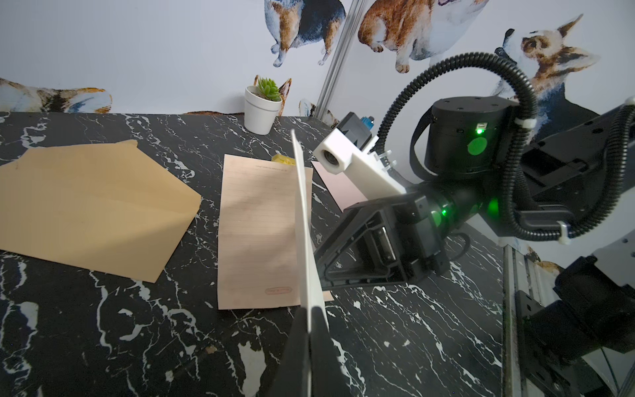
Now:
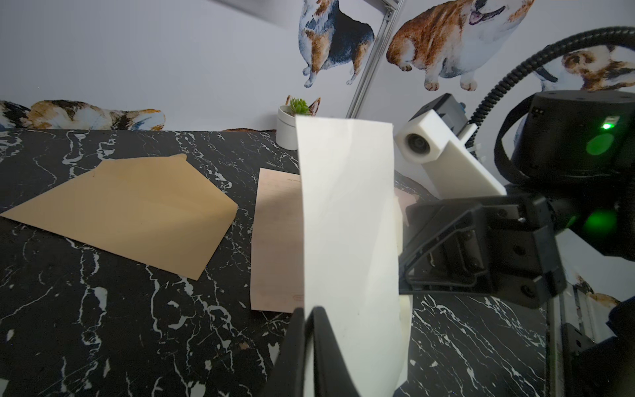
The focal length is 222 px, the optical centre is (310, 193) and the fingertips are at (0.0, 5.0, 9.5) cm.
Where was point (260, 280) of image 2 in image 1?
[228, 276]
